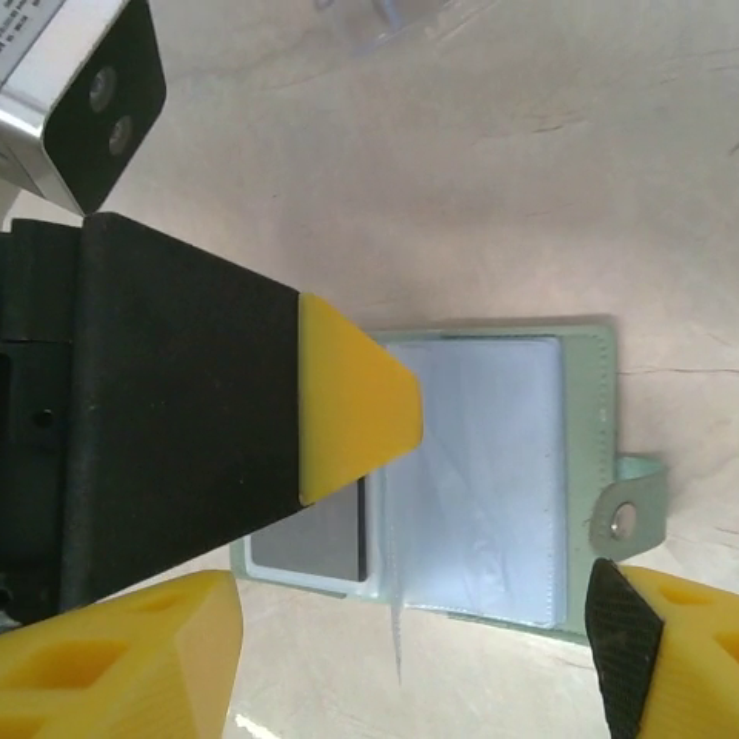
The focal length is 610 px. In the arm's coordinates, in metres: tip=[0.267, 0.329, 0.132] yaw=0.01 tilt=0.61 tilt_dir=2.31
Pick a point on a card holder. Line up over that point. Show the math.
Card holder: at (493, 464)
Spot straight below the gripper: (568, 471)
Error right in the picture ≈ -0.026 m
Error up in the picture ≈ 0.001 m
Picture right, in the arm's axes = (cos(yaw), sin(yaw)) = (cos(0.01), sin(0.01)) = (1.000, 0.010)
Picture up, in the arm's axes = (-sin(yaw), cos(yaw)) = (-0.010, 1.000)
Move = error right × picture right + error up × picture up = -0.026 × (1.000, 0.010) + 0.001 × (-0.010, 1.000) = (-0.026, 0.001) m
New position = tip + move = (0.267, 0.329) + (-0.026, 0.001) = (0.241, 0.330) m
Distance to move = √((-0.026)² + 0.001²) = 0.026 m
Lined up to begin with (within 0.02 m)? 0.026 ≥ 0.02, so no
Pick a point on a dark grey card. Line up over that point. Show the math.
Dark grey card: at (316, 535)
Spot straight below the gripper: (568, 471)
Error right in the picture ≈ -0.094 m
Error up in the picture ≈ -0.029 m
Picture right, in the arm's axes = (cos(yaw), sin(yaw)) = (cos(0.01), sin(0.01)) = (1.000, 0.010)
Picture up, in the arm's axes = (-sin(yaw), cos(yaw)) = (-0.010, 1.000)
Move = error right × picture right + error up × picture up = -0.094 × (1.000, 0.010) + (-0.029) × (-0.010, 1.000) = (-0.094, -0.030) m
New position = tip + move = (0.267, 0.329) + (-0.094, -0.030) = (0.173, 0.299) m
Distance to move = √((-0.094)² + (-0.030)²) = 0.099 m
Lined up to begin with (within 0.02 m)? 0.099 ≥ 0.02, so no
